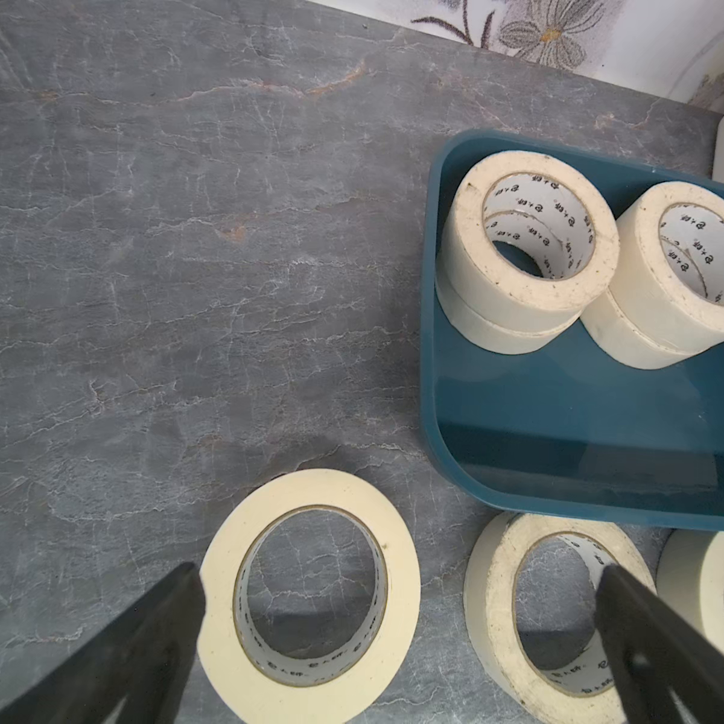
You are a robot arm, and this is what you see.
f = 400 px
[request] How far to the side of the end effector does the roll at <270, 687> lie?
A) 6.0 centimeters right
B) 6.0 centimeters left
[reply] B
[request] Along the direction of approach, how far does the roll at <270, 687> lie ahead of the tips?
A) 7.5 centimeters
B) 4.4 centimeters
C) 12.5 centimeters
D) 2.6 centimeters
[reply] B
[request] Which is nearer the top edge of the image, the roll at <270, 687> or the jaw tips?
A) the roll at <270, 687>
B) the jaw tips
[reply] B
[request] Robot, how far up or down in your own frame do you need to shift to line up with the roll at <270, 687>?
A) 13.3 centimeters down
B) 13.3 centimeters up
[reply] A
